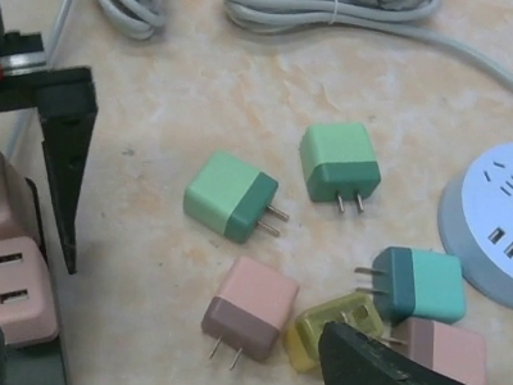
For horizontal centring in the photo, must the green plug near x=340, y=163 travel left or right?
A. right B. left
B

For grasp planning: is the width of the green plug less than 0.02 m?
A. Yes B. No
B

